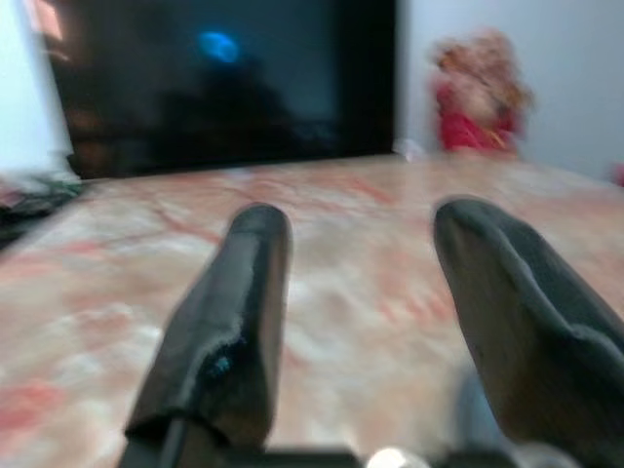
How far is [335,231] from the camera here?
0.488 metres

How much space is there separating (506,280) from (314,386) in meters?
0.201

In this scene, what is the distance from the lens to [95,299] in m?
0.361

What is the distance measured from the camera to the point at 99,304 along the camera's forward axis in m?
0.351

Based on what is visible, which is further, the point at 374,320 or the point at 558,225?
the point at 558,225

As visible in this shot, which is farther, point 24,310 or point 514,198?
point 514,198

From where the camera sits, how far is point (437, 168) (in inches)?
33.05

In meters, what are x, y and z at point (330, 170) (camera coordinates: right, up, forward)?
(0.038, 0.129, 0.835)

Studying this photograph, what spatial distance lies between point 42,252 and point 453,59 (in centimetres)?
124.0

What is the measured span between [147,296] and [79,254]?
0.168 m

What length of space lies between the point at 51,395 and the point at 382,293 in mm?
253

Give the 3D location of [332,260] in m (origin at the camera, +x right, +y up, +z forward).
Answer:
(0.022, -0.031, 0.410)

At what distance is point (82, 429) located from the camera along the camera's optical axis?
22.1cm

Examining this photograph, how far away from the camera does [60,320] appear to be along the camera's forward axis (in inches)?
13.02

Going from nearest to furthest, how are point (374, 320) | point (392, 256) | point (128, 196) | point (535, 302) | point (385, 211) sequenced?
point (535, 302)
point (374, 320)
point (392, 256)
point (385, 211)
point (128, 196)

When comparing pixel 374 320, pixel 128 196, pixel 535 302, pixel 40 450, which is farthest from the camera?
pixel 128 196

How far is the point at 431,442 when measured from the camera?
20.2 centimetres

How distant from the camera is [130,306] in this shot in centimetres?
34.7

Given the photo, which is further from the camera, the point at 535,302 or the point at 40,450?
the point at 40,450

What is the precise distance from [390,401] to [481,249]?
0.181m

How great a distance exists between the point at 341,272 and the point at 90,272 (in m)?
0.270

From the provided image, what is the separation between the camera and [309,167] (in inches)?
34.00

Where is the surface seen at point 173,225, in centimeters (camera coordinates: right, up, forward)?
(-19.2, 0.7, 54.0)
